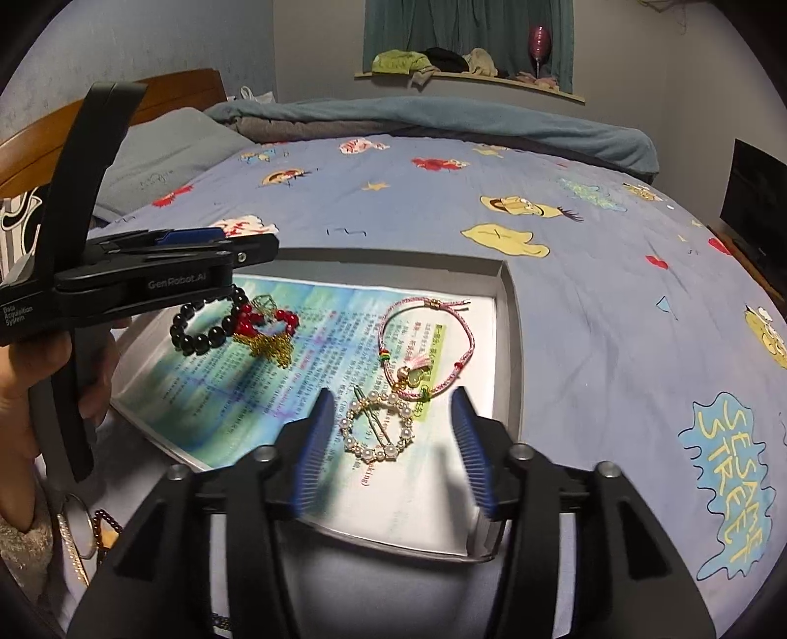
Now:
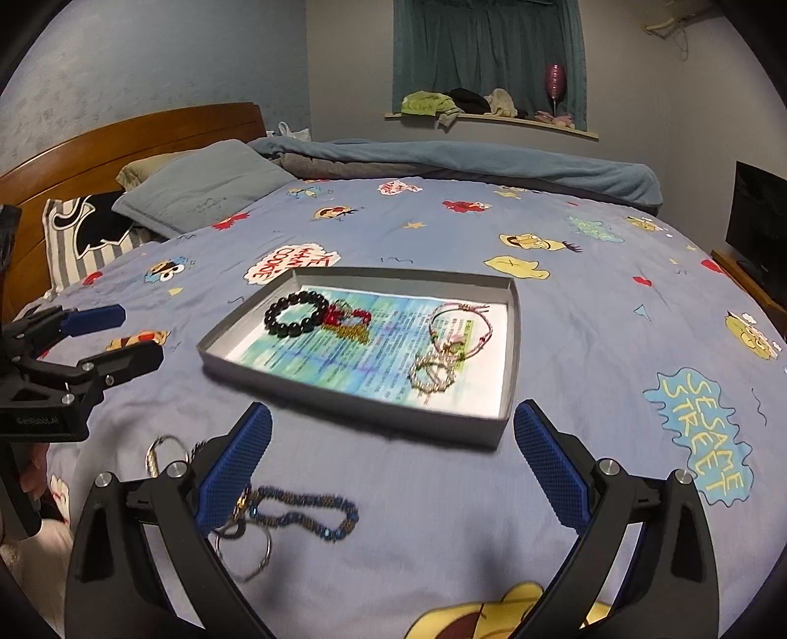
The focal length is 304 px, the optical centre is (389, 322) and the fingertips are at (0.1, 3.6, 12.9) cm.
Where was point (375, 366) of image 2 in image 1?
[295, 409]
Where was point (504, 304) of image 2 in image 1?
[491, 299]
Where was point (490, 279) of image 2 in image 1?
[470, 263]
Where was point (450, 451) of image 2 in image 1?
[398, 574]
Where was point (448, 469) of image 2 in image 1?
[392, 607]
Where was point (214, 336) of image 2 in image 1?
[119, 352]
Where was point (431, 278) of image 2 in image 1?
[386, 261]
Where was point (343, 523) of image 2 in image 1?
out of view
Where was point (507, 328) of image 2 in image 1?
[496, 339]
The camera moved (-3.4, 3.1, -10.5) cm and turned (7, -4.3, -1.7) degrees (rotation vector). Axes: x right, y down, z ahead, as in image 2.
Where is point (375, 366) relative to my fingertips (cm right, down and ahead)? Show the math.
Same point in image 1: (295, 409)
Lens distortion: small
Without the rotation = (295, 409) rotated by (-7, 4.3, 1.7) degrees = (313, 446)
Disparity in y = 446 − 366 = 80 px
Pixels from centre = 446 − 322 = 124 px
Depth = (focal length × move down − pixels from centre × move ahead) / disparity = (304 × 3.1 − 124 × (-10.5)) / 80 = (942.4 − (-1302)) / 80 = 2244.4 / 80 = 28.1 cm
Right of the camera = (x − centre x) × depth / focal length = (375 − 389) × 28.1 / 304 = -1.3 cm
Down from the camera = (y − centre y) × depth / focal length = (366 − 322) × 28.1 / 304 = 4.1 cm
From the fingertips = (right, down, depth) − fingertips = (-1.3, 4.1, 28.1) − (0.1, 3.6, 12.9) = (-1.4, 0.5, 15.2) cm
Is that point where the fingertips would close? no
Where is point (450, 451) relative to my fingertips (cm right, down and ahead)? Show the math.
Same point in image 1: (398, 574)
Lens distortion: too large to triangulate
Estimated depth ≈ 18.8 cm
Right of the camera ≈ 4.1 cm
Down from the camera ≈ 8.7 cm
From the fingertips = (right, down, depth) − fingertips = (4.1, 8.7, 18.8) − (0.1, 3.6, 12.9) = (4.0, 5.1, 5.9) cm
Is that point where the fingertips would close? no
